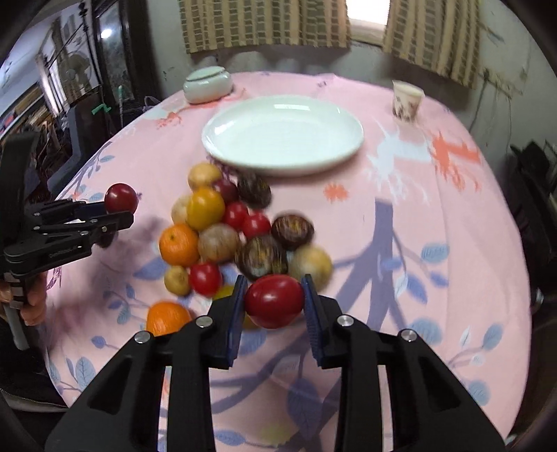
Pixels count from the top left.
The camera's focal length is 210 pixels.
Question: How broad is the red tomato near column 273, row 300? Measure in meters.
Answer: 0.031

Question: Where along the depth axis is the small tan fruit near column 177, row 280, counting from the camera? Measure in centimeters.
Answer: 17.6

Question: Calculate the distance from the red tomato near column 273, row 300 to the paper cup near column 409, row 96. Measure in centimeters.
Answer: 45.5

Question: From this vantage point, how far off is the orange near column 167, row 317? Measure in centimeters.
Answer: 13.8

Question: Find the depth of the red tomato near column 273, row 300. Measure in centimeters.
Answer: 9.9

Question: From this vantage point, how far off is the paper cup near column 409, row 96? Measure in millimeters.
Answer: 309

